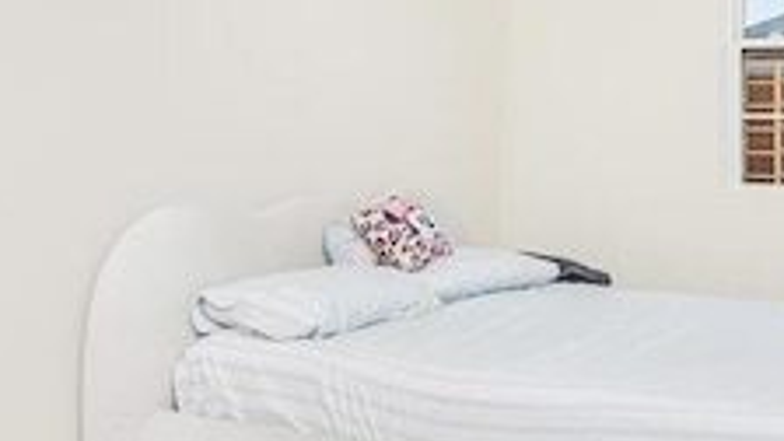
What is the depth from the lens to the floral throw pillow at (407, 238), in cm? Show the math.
Opposite edges: (375, 200), (423, 269)
True size across the view ≈ 28.0 cm
Size in the image = sqrt((423 - 375)^2 + (269 - 200)^2) = 84 px
Focal length ≈ 1190 px
Depth = focal length * true size / size in the image = 1190 * 28.0 / 84 = 396.7 cm
